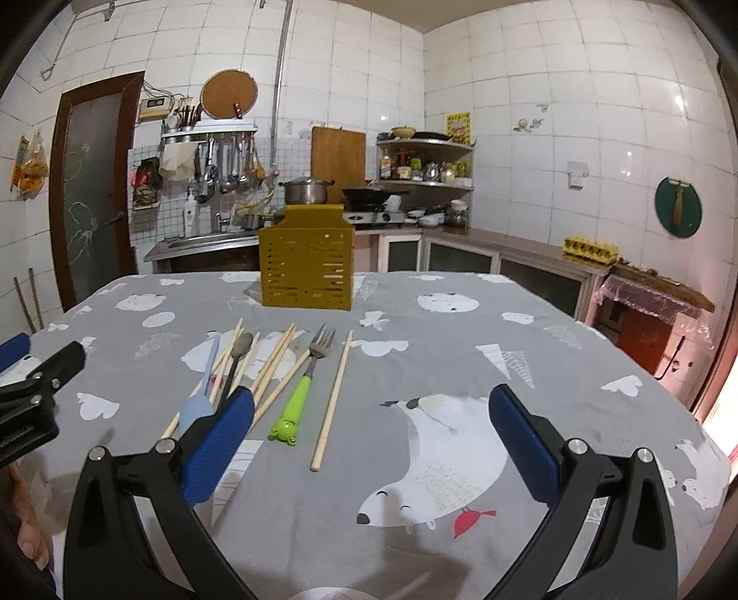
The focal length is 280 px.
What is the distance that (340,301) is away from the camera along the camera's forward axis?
0.454 metres

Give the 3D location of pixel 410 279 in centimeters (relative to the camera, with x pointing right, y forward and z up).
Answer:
(8.6, 60.2, 5.1)

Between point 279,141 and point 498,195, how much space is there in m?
1.544

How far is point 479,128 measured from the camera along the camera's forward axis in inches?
68.77

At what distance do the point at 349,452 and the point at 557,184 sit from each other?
75.16 inches

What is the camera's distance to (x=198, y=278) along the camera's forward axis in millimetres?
580

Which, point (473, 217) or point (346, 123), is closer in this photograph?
point (346, 123)

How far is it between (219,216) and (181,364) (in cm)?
142.8

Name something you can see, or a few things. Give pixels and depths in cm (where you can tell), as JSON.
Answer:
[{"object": "light blue spatula", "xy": [196, 416]}, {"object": "green handle", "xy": [295, 406], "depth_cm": 22.5}, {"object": "low covered stand", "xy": [654, 305]}, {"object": "yellow perforated utensil holder", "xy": [307, 259], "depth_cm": 43.2}, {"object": "metal spoon", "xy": [242, 346], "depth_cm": 31.3}]

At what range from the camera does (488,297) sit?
0.533 meters

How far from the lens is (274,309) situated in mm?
446

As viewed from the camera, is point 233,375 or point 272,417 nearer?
point 272,417

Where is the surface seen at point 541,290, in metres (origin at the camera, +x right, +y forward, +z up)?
(0.824, 1.191, 0.062)

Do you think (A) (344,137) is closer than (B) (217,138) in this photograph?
No

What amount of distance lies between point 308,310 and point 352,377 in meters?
0.191

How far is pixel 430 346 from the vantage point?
349 millimetres

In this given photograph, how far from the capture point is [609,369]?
0.886 ft

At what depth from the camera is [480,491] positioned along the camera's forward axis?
152mm
